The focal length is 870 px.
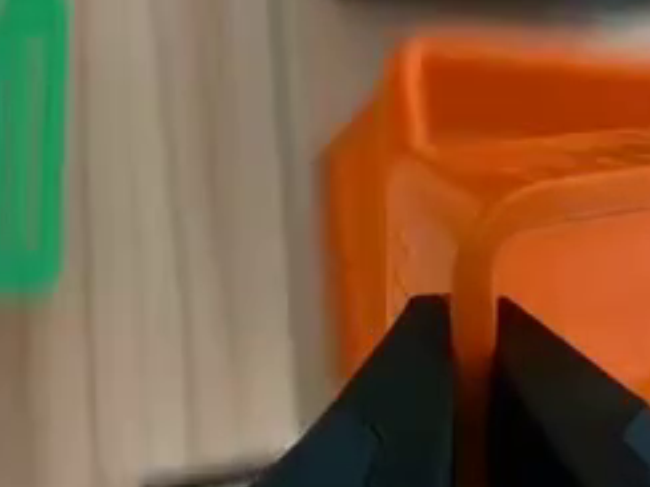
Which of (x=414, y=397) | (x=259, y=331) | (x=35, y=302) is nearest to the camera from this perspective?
(x=414, y=397)

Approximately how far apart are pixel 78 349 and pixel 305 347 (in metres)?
0.104

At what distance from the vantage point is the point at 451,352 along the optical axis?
8.8 cm

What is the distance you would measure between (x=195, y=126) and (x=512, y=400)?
328 mm

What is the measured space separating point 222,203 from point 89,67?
82 millimetres

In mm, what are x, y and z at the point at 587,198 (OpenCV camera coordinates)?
(27, -5, 86)

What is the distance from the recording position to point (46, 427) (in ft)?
1.152

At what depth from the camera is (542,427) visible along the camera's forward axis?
0.071m

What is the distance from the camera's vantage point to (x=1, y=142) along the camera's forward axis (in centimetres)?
34.1

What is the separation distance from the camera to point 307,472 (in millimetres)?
64

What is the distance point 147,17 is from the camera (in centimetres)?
38.4

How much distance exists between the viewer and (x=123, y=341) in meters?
0.369

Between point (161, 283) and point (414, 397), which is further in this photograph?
point (161, 283)

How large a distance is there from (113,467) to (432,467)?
321 millimetres

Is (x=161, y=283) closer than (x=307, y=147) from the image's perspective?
Yes

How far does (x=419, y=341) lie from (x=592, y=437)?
2.5 centimetres

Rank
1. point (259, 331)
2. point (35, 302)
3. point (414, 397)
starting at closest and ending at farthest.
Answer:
point (414, 397) < point (35, 302) < point (259, 331)

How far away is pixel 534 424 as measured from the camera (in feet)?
0.240

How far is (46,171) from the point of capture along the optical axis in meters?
0.302

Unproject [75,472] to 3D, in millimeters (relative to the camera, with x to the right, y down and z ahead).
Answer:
(-97, 90, 356)

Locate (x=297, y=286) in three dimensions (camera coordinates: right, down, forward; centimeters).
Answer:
(-1.2, 1.9, 41.2)

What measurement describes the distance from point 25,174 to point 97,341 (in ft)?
0.260

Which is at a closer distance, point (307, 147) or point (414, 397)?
point (414, 397)
